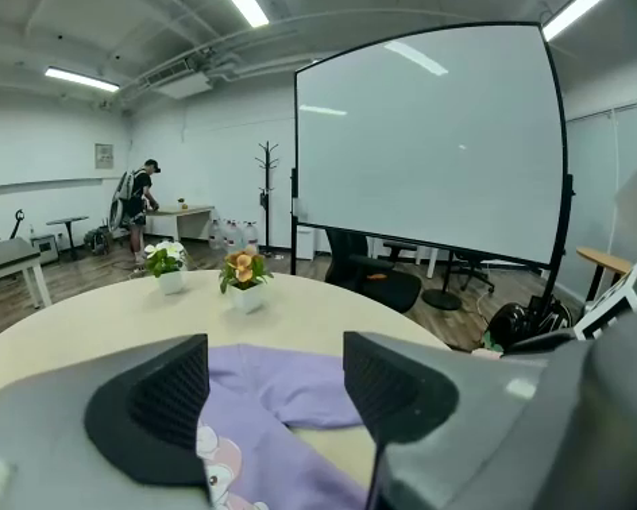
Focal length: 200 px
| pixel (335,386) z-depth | 10.7 inches |
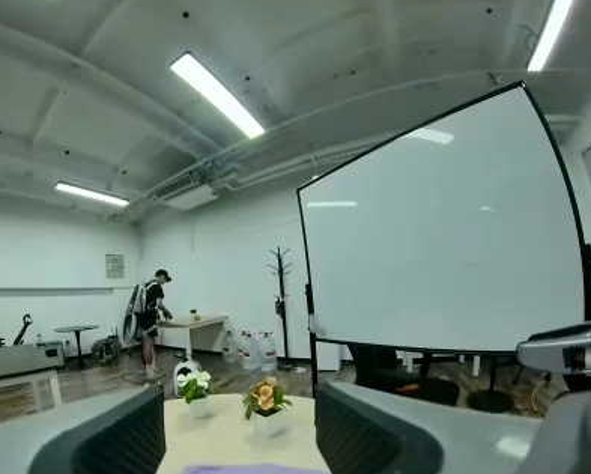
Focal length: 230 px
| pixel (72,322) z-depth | 107.0 inches |
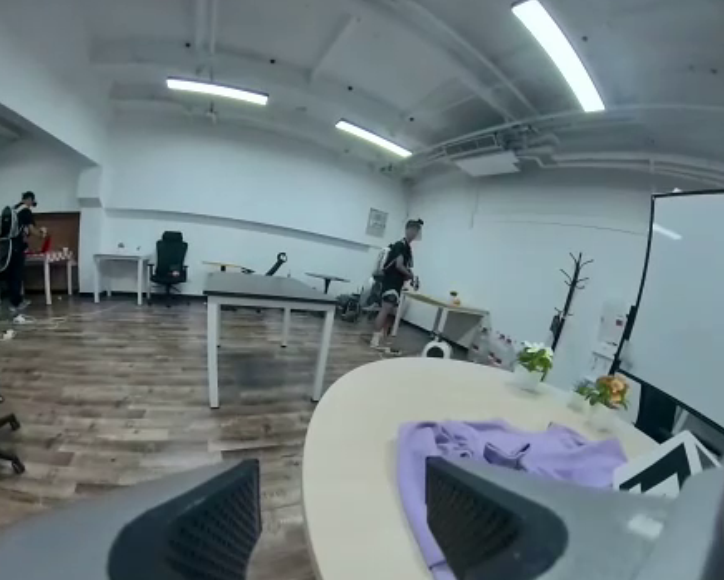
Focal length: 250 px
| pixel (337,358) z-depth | 102.0 inches |
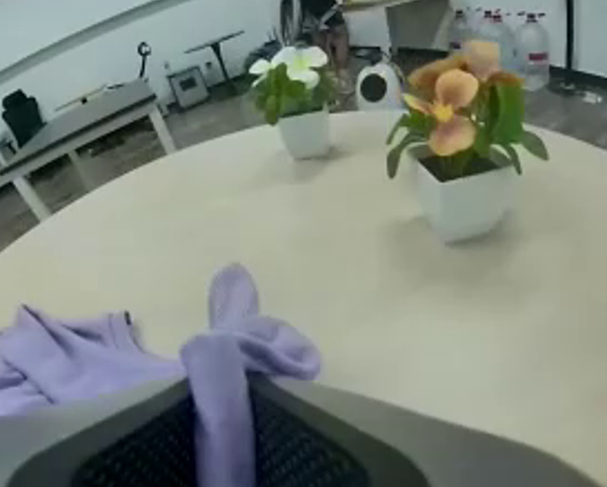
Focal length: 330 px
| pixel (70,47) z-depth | 122.6 inches |
